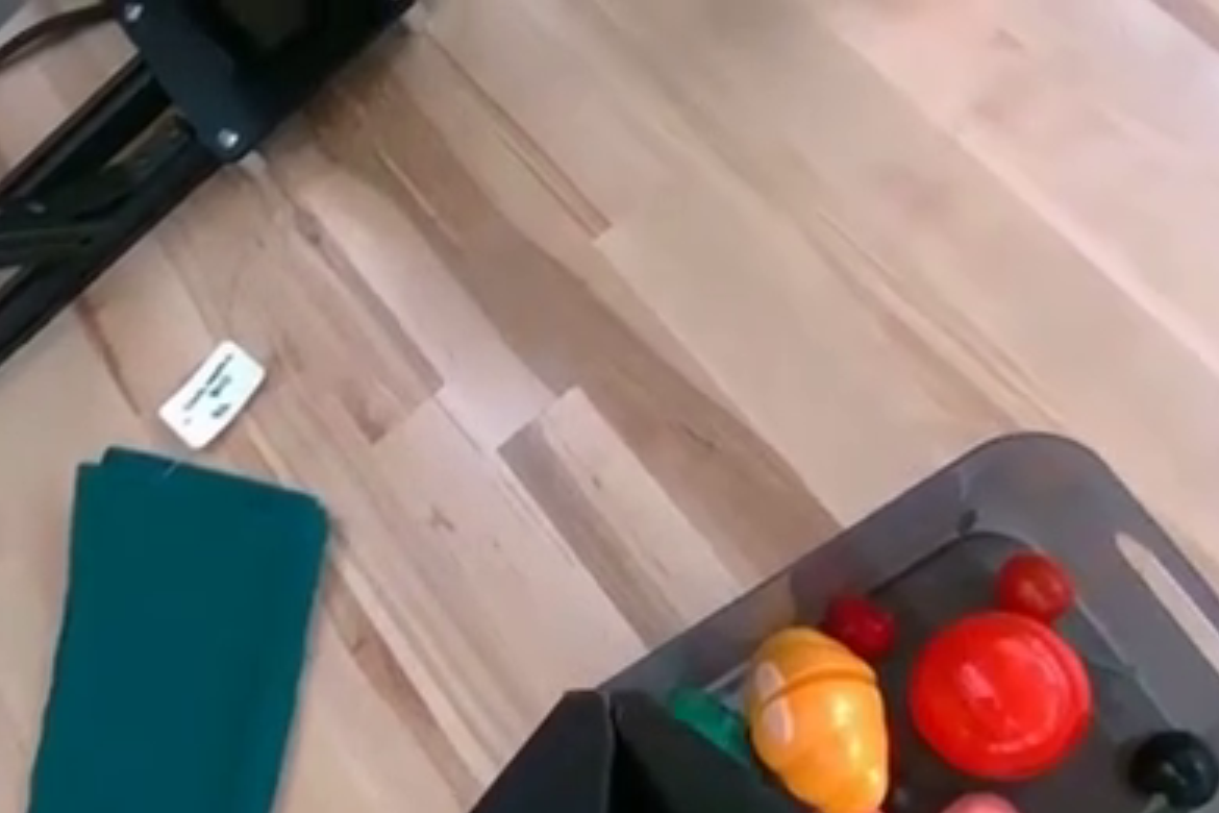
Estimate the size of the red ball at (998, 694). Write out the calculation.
Physical size ≈ 5.2 cm
Edge pixels: (957, 769), (1037, 627)
Size in pixels = √((1037 - 957)² + (769 - 627)²) = 163 px
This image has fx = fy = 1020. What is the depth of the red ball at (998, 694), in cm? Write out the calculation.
Distance = focal length × physical size / size in pixels = 1020 × 5.2 / 163 = 32.5 cm
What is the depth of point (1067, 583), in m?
0.347
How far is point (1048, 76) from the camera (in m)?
0.402
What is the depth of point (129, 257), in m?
0.523
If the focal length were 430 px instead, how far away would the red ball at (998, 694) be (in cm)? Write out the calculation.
Distance = focal length × physical size / size in pixels = 430 × 5.2 / 163 = 13.7 cm
